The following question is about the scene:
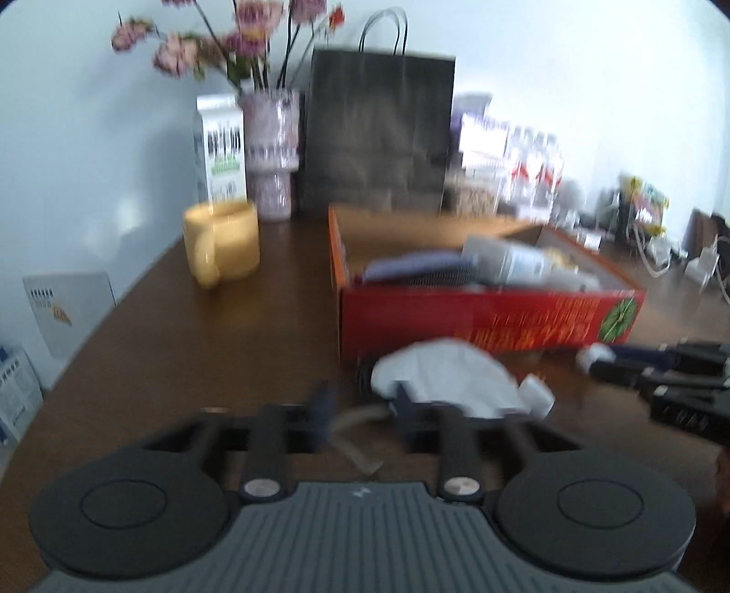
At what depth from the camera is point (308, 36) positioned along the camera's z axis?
20.19 inches

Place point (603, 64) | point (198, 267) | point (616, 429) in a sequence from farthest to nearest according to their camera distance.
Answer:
point (603, 64) > point (198, 267) > point (616, 429)

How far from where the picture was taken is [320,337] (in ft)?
0.99

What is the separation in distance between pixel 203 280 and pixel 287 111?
13.84 inches

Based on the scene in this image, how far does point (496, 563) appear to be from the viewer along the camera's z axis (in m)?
0.04

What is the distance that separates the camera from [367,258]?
45.8cm

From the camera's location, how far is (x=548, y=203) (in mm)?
692

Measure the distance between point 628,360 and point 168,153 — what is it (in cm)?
83.5

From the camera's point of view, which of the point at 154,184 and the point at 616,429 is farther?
the point at 154,184

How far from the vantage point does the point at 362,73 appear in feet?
1.62

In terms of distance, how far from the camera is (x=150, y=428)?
0.20 metres

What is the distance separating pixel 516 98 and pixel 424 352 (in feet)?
2.24

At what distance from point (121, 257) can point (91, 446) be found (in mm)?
724

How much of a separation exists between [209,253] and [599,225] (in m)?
0.92

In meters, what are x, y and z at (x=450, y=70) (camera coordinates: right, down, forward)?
(0.153, -0.408, 0.477)

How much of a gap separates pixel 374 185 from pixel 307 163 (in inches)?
5.00

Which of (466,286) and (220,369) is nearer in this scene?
(220,369)

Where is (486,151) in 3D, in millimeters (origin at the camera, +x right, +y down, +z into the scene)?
(222, -276, 542)

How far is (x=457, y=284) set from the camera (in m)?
0.28

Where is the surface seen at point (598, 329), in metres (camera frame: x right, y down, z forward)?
(0.238, 0.025, 0.283)

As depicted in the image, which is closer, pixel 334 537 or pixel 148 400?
pixel 334 537

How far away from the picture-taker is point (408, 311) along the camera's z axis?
0.24 metres

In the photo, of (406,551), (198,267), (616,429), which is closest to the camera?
(406,551)
